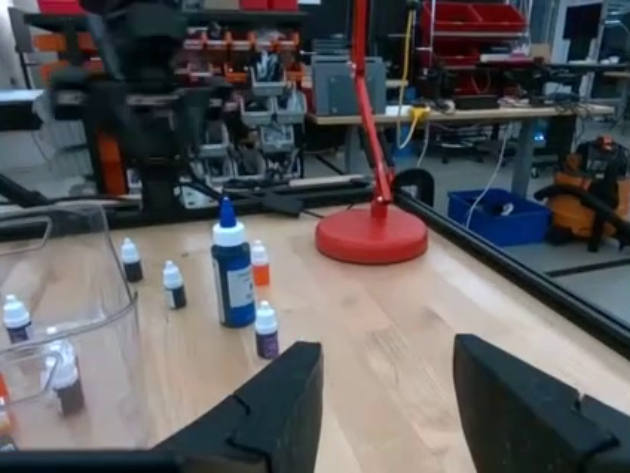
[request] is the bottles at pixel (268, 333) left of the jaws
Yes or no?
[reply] Yes.
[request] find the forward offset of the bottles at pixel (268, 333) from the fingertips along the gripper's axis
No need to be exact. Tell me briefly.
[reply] Around 26 centimetres to go.
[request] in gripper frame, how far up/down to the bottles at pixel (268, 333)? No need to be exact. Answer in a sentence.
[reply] You'd move 14 centimetres down.
